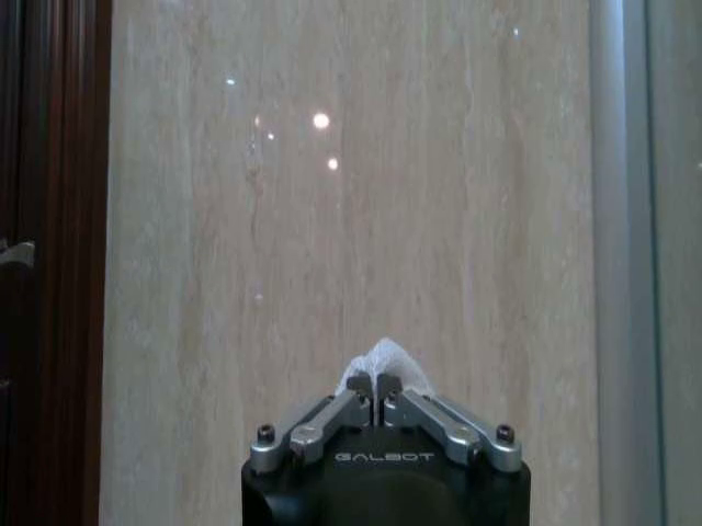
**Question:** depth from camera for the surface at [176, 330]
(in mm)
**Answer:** about 360 mm

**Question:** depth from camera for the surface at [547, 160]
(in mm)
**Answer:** about 368 mm

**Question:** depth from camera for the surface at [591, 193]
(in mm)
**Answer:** about 366 mm

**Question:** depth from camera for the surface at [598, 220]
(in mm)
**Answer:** about 358 mm

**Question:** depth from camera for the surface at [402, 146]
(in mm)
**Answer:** about 370 mm

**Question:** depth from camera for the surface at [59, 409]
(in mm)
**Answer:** about 336 mm

